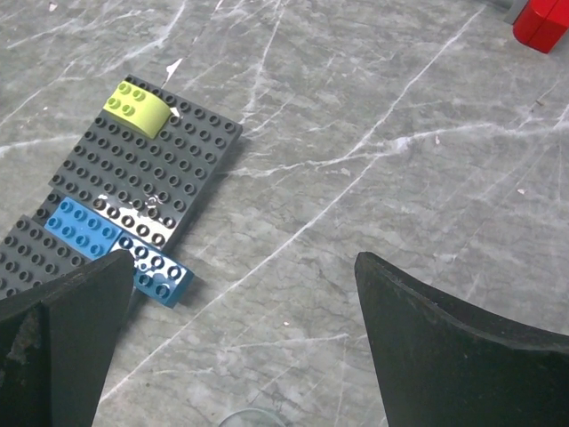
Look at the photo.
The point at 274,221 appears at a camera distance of 33 centimeters.
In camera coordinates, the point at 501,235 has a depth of 32 centimeters.
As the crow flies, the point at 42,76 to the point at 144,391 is 33 centimeters.
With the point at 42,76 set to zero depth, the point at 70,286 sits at -29 centimeters.
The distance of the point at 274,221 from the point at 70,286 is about 23 centimeters.
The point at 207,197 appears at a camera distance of 34 centimeters.
